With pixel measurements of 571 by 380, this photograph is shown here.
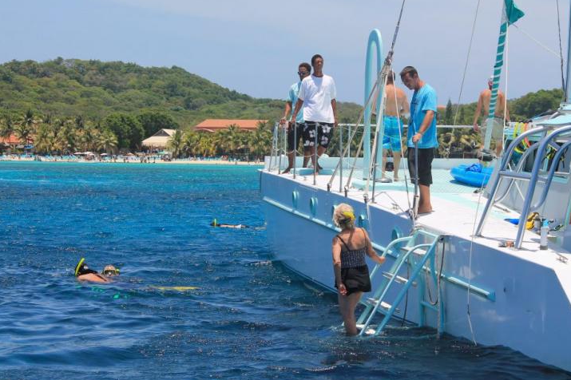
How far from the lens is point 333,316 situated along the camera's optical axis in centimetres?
1106

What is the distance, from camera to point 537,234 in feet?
27.8

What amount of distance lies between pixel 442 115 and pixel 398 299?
140 ft

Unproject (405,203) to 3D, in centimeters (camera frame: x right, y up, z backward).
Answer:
(145, -16, -1042)

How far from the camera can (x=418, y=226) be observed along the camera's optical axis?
9126 millimetres

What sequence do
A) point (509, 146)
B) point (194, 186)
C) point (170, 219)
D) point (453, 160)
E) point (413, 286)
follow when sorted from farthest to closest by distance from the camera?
point (194, 186)
point (170, 219)
point (453, 160)
point (413, 286)
point (509, 146)

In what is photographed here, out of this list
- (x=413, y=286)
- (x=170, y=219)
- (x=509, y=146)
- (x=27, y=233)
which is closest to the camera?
(x=509, y=146)

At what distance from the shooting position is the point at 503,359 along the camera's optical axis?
7545 millimetres

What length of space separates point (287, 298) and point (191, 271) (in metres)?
3.70

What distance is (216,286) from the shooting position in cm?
1405

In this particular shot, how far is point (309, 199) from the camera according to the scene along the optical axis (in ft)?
42.1

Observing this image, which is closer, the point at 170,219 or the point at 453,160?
the point at 453,160

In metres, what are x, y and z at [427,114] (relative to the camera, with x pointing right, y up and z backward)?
(1.54, 0.82, -9.32)

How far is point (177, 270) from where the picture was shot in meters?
16.1

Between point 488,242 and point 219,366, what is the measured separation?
2860mm

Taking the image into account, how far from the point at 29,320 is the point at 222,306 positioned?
2.59 meters

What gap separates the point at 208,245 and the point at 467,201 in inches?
425

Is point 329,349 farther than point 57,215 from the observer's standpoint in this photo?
No

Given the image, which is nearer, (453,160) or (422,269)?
(422,269)

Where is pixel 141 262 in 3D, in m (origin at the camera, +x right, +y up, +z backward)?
(-2.92, -1.47, -17.49)

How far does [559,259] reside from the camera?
7179 mm

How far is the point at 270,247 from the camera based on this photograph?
16.6m

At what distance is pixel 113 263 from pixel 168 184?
60.1 m
